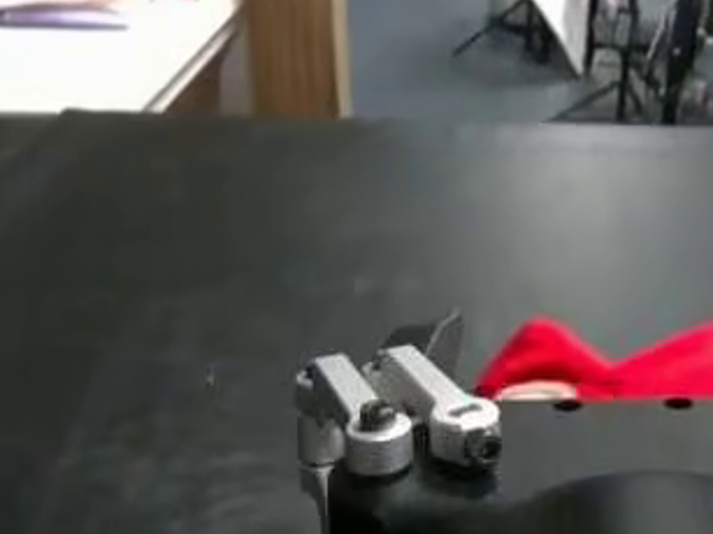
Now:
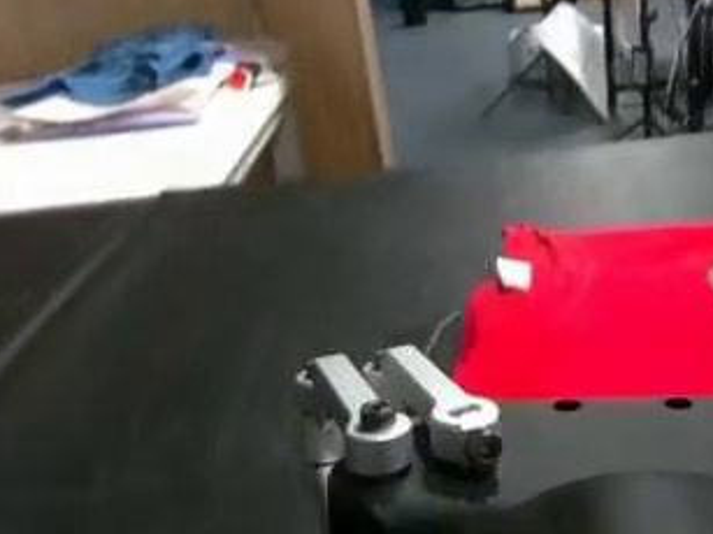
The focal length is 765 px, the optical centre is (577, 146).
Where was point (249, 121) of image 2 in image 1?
[191, 34]
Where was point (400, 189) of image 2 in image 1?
[353, 142]
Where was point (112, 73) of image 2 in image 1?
out of view
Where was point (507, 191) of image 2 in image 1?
[467, 166]
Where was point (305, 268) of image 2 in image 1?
[215, 231]
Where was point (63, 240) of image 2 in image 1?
out of view
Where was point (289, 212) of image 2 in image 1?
[210, 156]
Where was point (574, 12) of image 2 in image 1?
out of view
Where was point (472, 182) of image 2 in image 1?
[428, 148]
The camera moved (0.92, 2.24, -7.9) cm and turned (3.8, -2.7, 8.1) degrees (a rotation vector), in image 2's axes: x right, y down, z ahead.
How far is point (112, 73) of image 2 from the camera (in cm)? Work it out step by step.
Match in image 1: out of view, so can't triangulate
Depth by eye ≈ 91.1 cm
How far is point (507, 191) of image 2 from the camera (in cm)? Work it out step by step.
Match in image 1: (467, 166)
Lens distortion: small
With the camera's turn undone = (467, 166) rotated by (-3.8, 2.7, -8.1) degrees = (511, 229)
Shift in y = 229 - 191 = 38 px
Pixels from centre = 229 - 146 = 83 px
Depth = (focal length × move down - pixels from centre × move ahead) / shift = (765 × 2.24 - 83 × (-7.9)) / 38 = (1713.6 - (-655.7)) / 38 = 2369.3 / 38 = 62.4 cm
